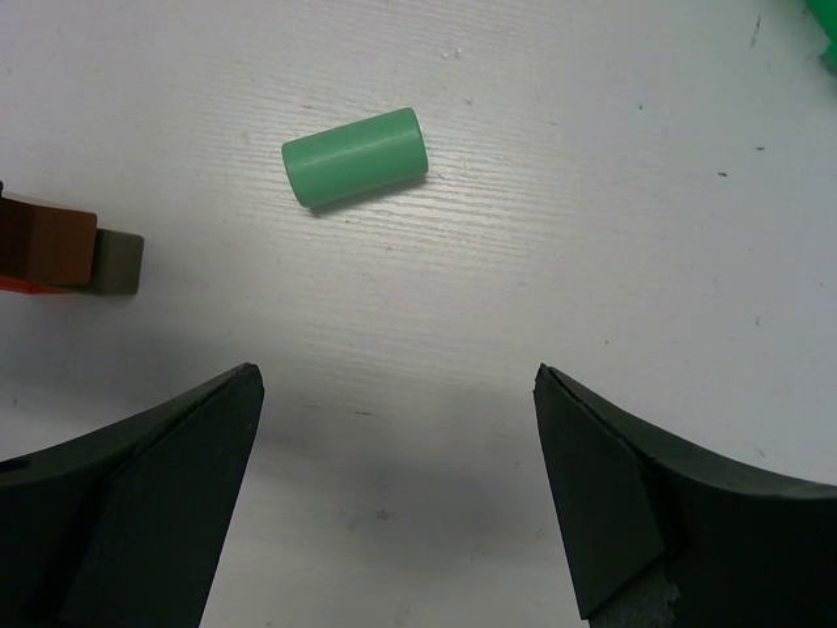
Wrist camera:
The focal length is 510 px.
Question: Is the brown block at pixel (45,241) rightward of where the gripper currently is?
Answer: No.

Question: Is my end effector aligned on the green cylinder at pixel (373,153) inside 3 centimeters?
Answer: Yes.

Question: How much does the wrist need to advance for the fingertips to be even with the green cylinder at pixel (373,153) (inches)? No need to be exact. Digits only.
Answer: 4

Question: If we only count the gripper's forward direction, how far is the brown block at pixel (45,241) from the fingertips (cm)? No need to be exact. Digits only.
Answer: 7

